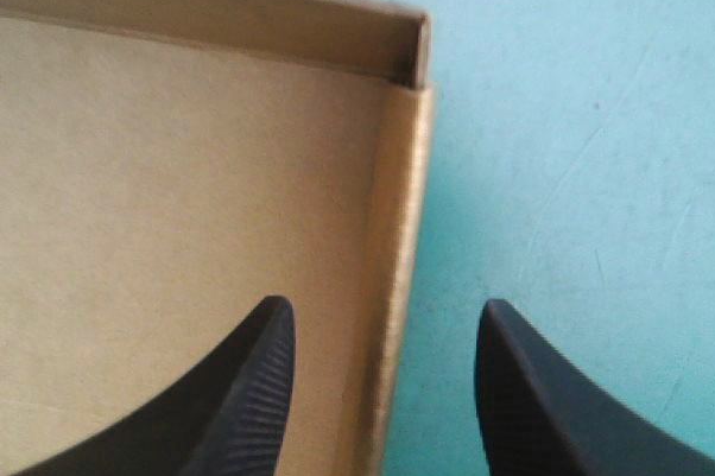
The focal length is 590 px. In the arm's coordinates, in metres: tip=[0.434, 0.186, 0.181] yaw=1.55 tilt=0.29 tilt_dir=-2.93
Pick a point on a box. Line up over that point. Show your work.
Box: at (215, 131)
Spot straight below the gripper: (398, 255)
Gap right in the picture ≈ -0.064 m
Gap up in the picture ≈ 0.044 m
Picture right, in the arm's axes = (cos(yaw), sin(yaw)) = (cos(1.55), sin(1.55)) = (0.021, 1.000)
Picture up, in the arm's axes = (-sin(yaw), cos(yaw)) = (-1.000, 0.021)
Move = gap right × picture right + gap up × picture up = -0.064 × (0.021, 1.000) + 0.044 × (-1.000, 0.021) = (-0.045, -0.063) m
Goal = tip + move = (0.434, 0.186) + (-0.045, -0.063) = (0.389, 0.123) m
Distance to move = √((-0.045)² + (-0.063)²) = 0.077 m
Lined up before moving (within 0.02 m)? 0.077 ≥ 0.02, so no
